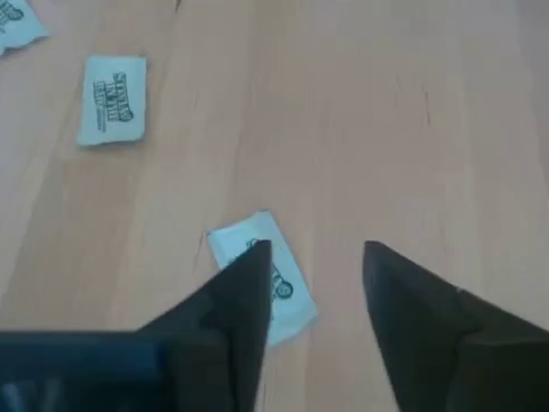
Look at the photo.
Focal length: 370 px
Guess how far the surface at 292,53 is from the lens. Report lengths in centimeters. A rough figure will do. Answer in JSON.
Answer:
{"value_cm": 23}
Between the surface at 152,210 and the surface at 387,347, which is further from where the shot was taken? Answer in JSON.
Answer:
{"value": "surface at 152,210"}
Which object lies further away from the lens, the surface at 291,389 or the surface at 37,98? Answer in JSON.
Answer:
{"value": "surface at 37,98"}
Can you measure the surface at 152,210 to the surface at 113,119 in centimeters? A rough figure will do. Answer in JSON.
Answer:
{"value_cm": 6}
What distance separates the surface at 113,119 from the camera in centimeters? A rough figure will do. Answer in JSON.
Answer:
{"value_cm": 21}
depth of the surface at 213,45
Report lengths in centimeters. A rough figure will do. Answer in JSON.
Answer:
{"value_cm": 23}
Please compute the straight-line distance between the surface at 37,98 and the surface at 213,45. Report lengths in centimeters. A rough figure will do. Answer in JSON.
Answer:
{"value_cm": 10}
